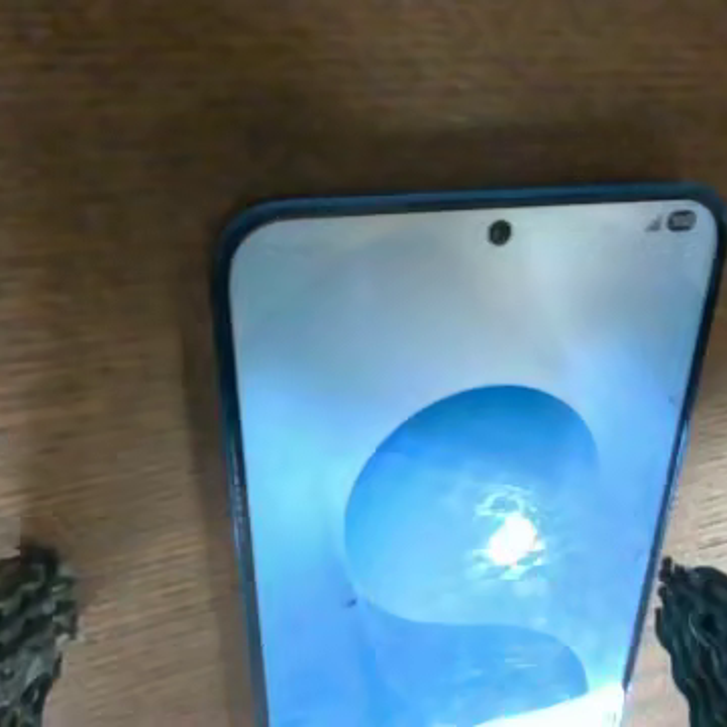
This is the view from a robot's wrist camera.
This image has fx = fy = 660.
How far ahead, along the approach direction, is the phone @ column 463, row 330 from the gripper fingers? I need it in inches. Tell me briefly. Roughly 0.5 in ahead of the tips.
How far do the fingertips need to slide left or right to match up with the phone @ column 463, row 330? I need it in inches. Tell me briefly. Close to 0.5 in right.
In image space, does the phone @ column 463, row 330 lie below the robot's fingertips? No.
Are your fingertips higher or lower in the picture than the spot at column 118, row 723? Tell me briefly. The fingertips are higher in the picture.
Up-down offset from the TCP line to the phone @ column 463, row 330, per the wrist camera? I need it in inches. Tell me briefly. Jog 1.4 in up.
